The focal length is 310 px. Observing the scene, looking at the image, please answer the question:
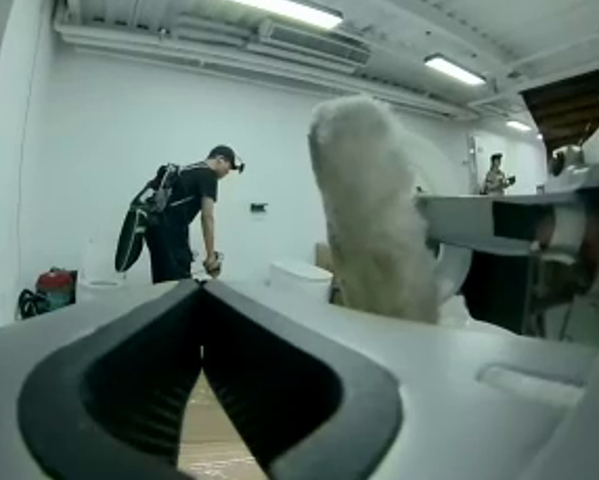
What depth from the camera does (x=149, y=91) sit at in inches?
102.09

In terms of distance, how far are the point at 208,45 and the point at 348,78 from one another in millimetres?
1790

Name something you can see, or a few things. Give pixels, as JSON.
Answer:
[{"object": "duster", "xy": [369, 214]}]

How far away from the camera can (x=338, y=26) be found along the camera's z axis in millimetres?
2643

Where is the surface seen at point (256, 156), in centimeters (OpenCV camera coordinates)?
(-45.5, -91.3, 340.9)

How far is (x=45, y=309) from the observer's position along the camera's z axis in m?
2.142

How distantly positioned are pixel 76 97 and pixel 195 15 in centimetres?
142.8

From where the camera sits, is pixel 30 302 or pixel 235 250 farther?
pixel 235 250

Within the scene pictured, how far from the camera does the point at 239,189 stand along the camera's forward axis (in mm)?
3343

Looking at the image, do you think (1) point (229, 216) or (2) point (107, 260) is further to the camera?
(1) point (229, 216)

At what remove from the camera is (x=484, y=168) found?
5.716 metres

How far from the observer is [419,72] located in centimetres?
391.8

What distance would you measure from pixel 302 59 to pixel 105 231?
2656mm

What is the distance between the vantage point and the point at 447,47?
3.221 m

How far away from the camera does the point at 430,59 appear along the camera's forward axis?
9.588 feet

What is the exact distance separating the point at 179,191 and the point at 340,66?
2.403m

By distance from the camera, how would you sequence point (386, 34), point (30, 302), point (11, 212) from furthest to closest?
point (386, 34) > point (30, 302) > point (11, 212)

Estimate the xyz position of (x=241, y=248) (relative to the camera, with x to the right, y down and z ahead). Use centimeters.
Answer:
(-60.9, 10.3, 345.7)
